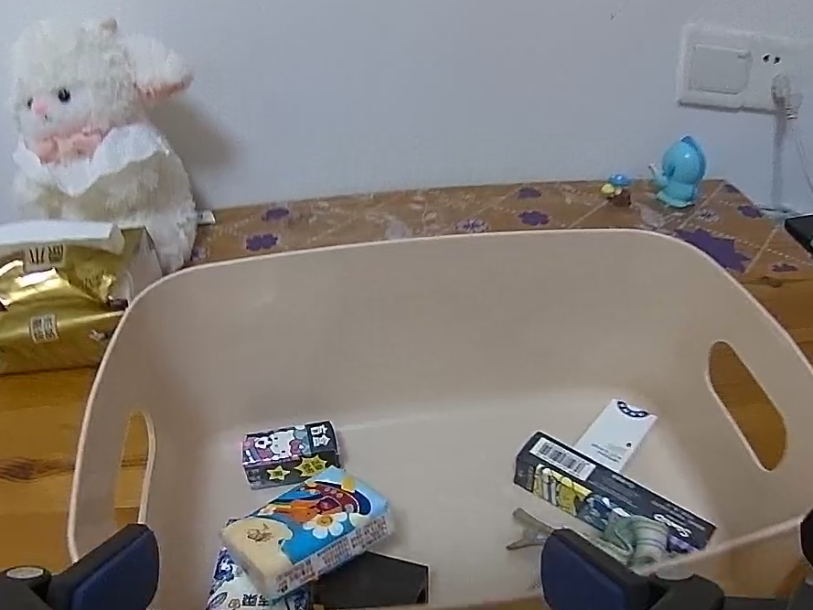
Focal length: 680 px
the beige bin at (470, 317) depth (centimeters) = 36.5
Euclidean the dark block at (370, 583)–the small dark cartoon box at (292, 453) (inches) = 3.8
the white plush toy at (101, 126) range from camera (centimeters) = 48.4
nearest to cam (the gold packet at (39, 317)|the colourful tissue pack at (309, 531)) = colourful tissue pack
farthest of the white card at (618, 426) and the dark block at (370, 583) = white card
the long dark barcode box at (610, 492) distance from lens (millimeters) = 319
